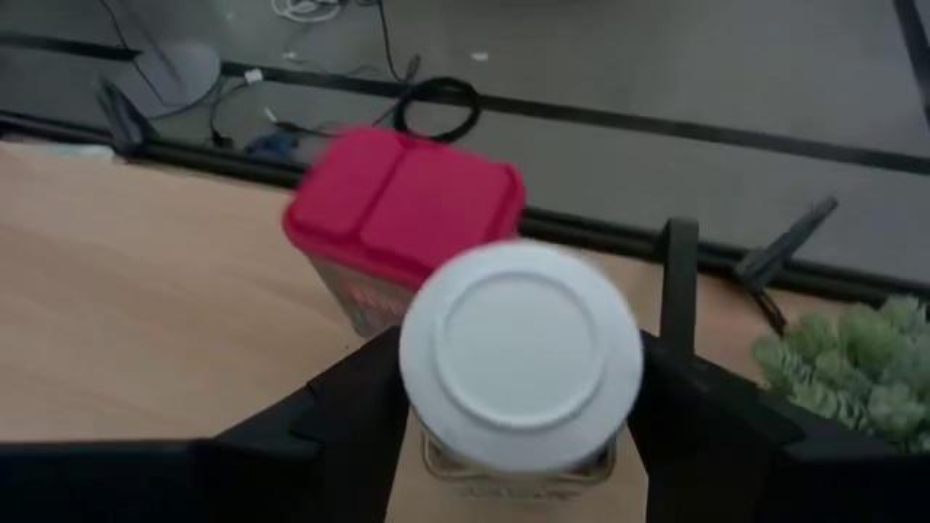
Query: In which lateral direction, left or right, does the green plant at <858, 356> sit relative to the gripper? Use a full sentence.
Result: For alignment with the green plant at <858, 356>, the direction of travel is right.
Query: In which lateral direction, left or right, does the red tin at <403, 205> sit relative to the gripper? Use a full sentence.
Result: For alignment with the red tin at <403, 205>, the direction of travel is left.
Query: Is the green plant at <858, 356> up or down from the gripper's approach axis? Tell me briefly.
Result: You'd move down.
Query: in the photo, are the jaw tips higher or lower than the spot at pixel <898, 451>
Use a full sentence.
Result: The jaw tips are higher in the photo.
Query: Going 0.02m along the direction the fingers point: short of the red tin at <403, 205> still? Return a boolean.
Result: True
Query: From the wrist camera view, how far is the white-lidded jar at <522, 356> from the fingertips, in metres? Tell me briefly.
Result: The white-lidded jar at <522, 356> lies roughly 0.033m from the fingertips.
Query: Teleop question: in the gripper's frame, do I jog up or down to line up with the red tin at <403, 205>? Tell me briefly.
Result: Go up.
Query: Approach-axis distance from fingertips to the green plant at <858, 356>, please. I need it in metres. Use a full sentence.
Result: The approach-axis offset between the TCP and the green plant at <858, 356> is 0.100m.
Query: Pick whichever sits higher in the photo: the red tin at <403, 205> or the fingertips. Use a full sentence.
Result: The red tin at <403, 205> is higher in the photo.
